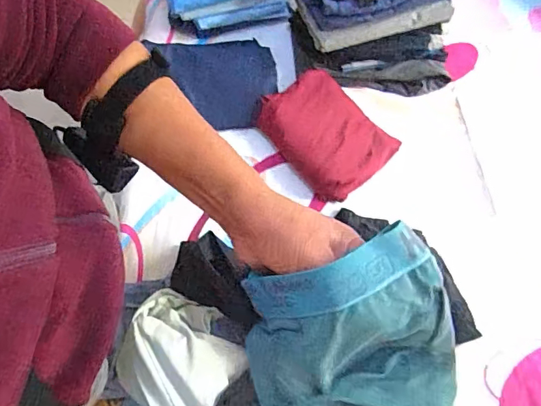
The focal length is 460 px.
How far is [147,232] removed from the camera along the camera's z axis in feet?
2.773

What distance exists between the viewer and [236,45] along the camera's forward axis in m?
0.978

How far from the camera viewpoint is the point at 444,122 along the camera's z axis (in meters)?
0.913

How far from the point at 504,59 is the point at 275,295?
87.0cm

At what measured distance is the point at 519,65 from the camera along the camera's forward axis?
991mm

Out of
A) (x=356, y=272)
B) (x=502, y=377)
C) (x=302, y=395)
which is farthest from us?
(x=502, y=377)

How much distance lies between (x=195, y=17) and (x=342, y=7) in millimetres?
316

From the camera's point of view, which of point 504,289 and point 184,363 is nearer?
point 184,363

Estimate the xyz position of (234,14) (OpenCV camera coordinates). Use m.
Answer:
(-0.078, -0.413, 0.964)

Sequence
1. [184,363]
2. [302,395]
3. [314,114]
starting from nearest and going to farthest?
[302,395] < [184,363] < [314,114]

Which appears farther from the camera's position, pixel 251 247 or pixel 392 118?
pixel 392 118

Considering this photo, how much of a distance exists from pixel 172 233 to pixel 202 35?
0.461m

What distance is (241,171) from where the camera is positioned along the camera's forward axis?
35.4cm

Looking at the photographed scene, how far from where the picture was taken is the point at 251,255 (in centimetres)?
36.2

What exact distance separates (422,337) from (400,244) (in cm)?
7.6

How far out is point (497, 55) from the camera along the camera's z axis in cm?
99.2

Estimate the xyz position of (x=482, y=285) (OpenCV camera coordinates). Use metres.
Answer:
(0.329, 0.122, 0.813)

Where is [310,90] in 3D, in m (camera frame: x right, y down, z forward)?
(0.075, -0.217, 0.888)

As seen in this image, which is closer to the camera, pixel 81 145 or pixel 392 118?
pixel 81 145

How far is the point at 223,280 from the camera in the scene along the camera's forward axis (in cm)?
77.0

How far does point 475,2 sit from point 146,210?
847 millimetres

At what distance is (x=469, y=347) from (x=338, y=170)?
0.329 metres

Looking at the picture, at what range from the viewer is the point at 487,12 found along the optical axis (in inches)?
40.53
